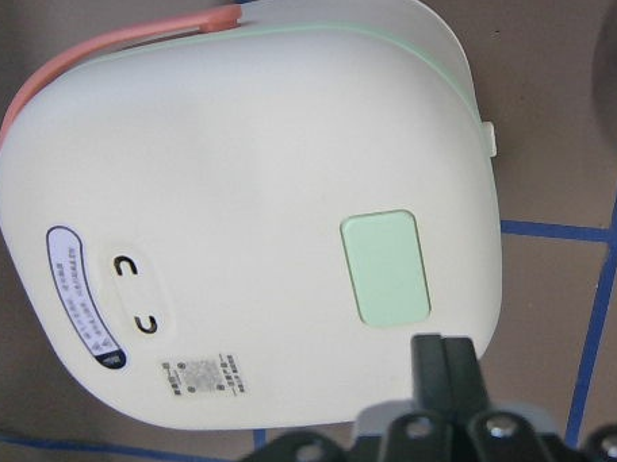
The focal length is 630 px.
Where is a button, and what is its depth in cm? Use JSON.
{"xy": [382, 242], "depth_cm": 21.1}
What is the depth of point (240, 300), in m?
0.222
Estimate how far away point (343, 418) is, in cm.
24.5
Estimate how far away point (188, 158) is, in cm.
20.4
